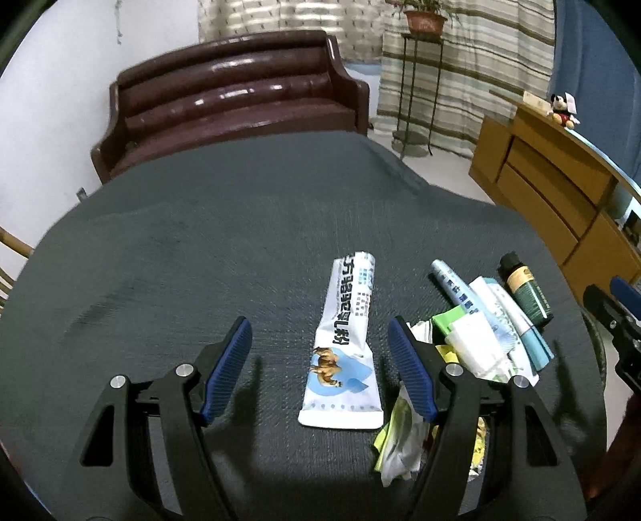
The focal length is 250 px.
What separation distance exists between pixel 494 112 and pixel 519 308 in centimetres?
193.6

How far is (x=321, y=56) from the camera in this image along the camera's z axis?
147.4 centimetres

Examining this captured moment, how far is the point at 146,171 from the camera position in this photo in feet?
1.164

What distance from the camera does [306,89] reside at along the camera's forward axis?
155.9cm

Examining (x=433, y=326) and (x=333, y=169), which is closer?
(x=433, y=326)

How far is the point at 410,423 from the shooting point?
0.097 meters

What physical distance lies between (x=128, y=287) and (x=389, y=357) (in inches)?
8.62

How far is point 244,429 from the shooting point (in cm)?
10.8

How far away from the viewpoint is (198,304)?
16.2 cm

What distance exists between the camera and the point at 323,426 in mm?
109

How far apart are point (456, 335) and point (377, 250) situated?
0.310ft

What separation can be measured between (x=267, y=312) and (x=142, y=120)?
1993mm

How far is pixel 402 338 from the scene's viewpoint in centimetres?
9.5

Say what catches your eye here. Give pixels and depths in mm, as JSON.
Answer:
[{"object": "white sachet", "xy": [343, 353], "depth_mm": 128}, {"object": "desk", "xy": [200, 240], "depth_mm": 207}]

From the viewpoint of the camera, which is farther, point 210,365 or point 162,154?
point 162,154

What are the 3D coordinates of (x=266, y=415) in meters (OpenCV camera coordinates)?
(-0.030, 0.087, 0.115)

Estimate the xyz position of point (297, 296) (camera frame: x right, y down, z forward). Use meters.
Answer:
(-0.017, 0.026, 0.168)

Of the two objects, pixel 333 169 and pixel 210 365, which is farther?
pixel 333 169
